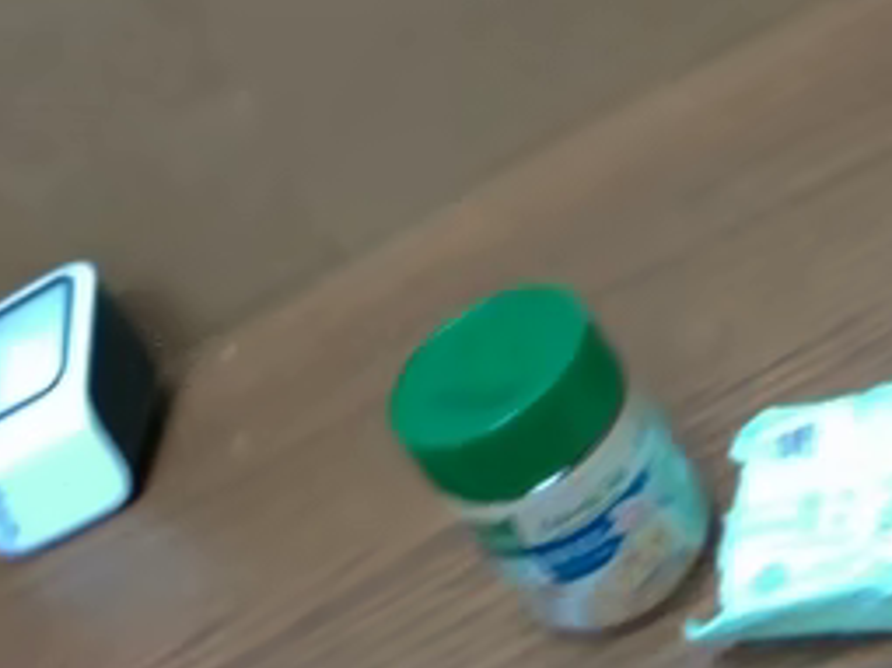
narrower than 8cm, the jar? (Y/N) Y
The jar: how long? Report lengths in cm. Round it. Approximately 10cm.
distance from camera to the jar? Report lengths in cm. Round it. Close to 30cm.
